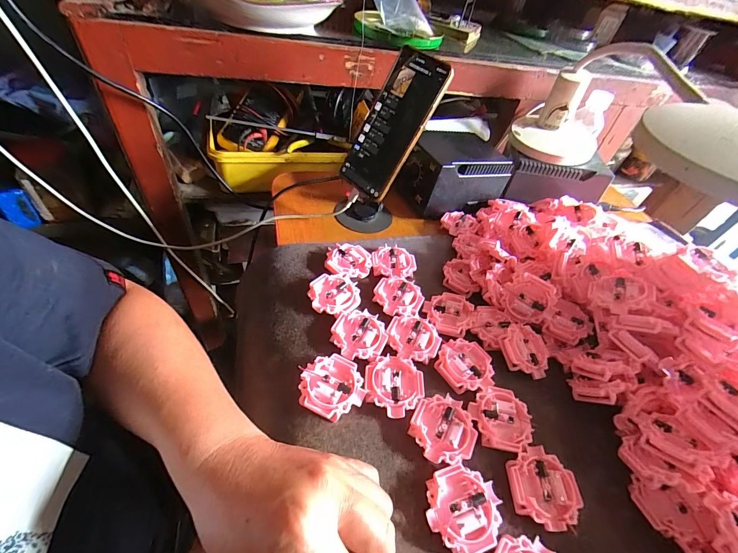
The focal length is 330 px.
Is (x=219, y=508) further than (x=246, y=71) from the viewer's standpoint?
No

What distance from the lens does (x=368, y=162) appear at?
41.7 cm

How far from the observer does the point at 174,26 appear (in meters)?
0.371

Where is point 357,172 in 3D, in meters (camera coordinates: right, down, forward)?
(-0.014, -0.133, 0.425)

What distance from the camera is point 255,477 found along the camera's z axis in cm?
19.4

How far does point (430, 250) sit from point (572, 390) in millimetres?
225

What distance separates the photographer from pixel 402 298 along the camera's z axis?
0.362 m

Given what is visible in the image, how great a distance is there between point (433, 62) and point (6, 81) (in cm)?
77.4

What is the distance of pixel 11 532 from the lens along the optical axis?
199 mm

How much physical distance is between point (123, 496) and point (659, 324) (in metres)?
0.532

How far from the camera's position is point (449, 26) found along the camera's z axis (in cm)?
53.0

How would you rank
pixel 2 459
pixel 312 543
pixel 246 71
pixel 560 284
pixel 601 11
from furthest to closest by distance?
pixel 601 11
pixel 246 71
pixel 560 284
pixel 2 459
pixel 312 543

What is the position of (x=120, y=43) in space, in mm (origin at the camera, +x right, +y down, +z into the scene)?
(-276, -259, 370)

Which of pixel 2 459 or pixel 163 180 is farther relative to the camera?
pixel 163 180

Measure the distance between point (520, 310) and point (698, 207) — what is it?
0.881 meters

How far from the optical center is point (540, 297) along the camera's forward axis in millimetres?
350

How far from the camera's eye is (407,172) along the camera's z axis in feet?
1.621

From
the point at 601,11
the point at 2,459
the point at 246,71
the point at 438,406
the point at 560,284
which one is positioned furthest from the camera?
the point at 601,11

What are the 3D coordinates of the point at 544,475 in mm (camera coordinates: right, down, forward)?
(138, 157, 262)

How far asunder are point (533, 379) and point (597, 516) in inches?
4.42

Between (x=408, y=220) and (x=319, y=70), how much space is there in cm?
23.4

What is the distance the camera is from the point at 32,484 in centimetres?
21.0

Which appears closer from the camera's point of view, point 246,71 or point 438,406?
point 438,406
